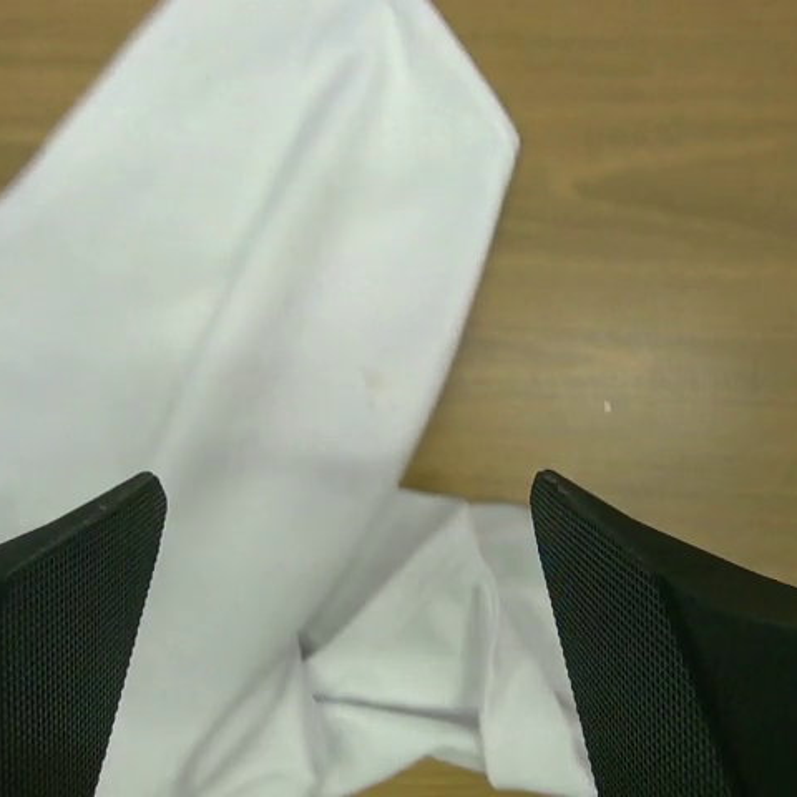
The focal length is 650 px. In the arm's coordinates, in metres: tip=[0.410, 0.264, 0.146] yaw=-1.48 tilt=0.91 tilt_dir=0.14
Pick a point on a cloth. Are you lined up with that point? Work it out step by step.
Cloth: pixel (216, 291)
Where the gripper would land if it went straight down: (374, 461)
Gap right in the image ≈ -0.067 m
Gap up in the image ≈ 0.072 m
Image right, in the arm's axes = (cos(yaw), sin(yaw)) = (cos(-1.48), sin(-1.48)) = (0.091, -0.996)
Image up, in the arm's axes = (-sin(yaw), cos(yaw)) = (0.996, 0.091)
Move = gap right × image right + gap up × image up = -0.067 × (0.091, -0.996) + 0.072 × (0.996, 0.091) = (0.066, 0.073) m
Target = tip + move = (0.410, 0.264) + (0.066, 0.073) = (0.476, 0.337) m
Length of the move = √(0.066² + 0.073²) = 0.098 m
Lined up (within 0.02 m)? 0.098 ≥ 0.02, so no
